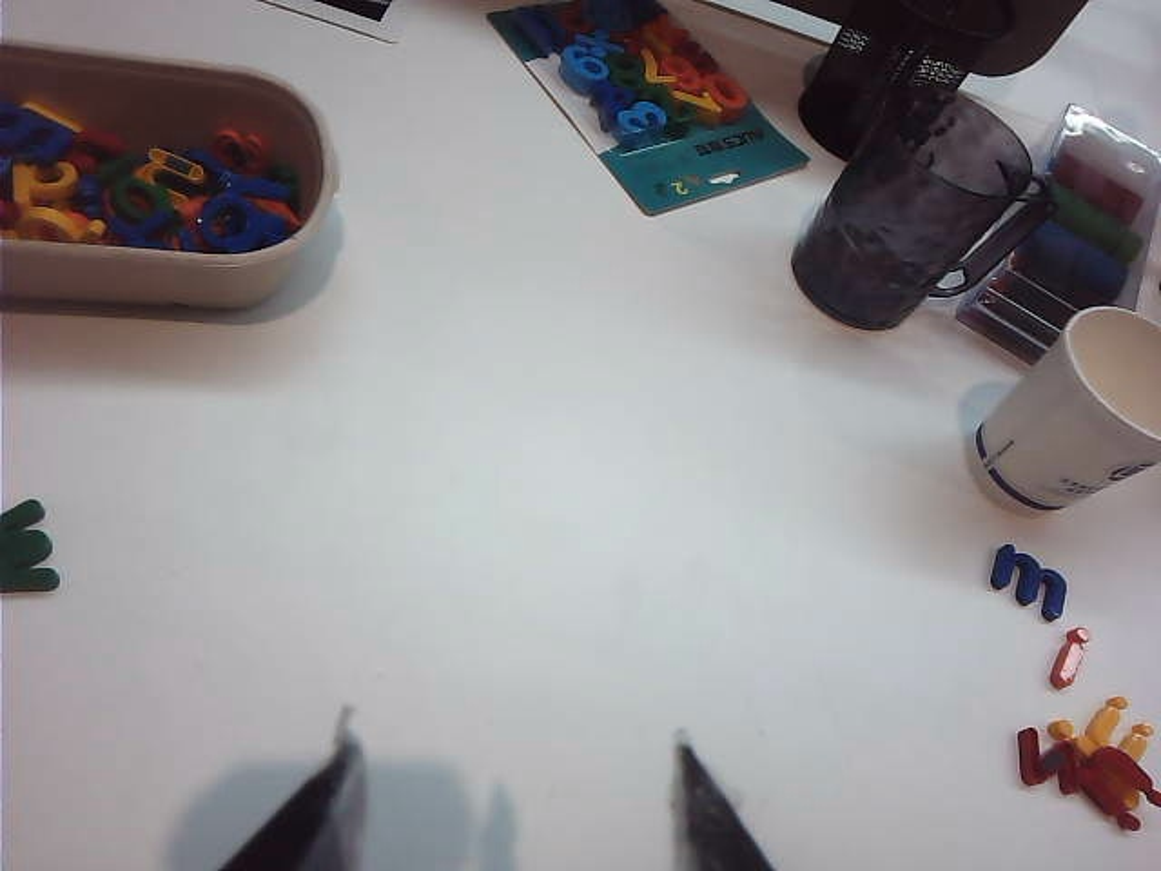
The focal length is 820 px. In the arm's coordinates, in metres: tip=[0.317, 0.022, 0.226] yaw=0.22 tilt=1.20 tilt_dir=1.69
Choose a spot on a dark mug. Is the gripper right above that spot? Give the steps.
Dark mug: at (907, 209)
Where the gripper would land: below the picture
Error right in the picture ≈ 0.181 m
Error up in the picture ≈ 0.287 m
Picture right, in the arm's axes = (cos(yaw), sin(yaw)) = (cos(0.22), sin(0.22)) = (0.976, 0.218)
Picture up, in the arm's axes = (-sin(yaw), cos(yaw)) = (-0.218, 0.976)
Move = error right × picture right + error up × picture up = 0.181 × (0.976, 0.218) + 0.287 × (-0.218, 0.976) = (0.114, 0.320) m
New position = tip + move = (0.317, 0.022) + (0.114, 0.320) = (0.431, 0.342) m
Distance to move = √(0.114² + 0.320²) = 0.340 m
Lined up (within 0.02 m)? 0.340 ≥ 0.02, so no
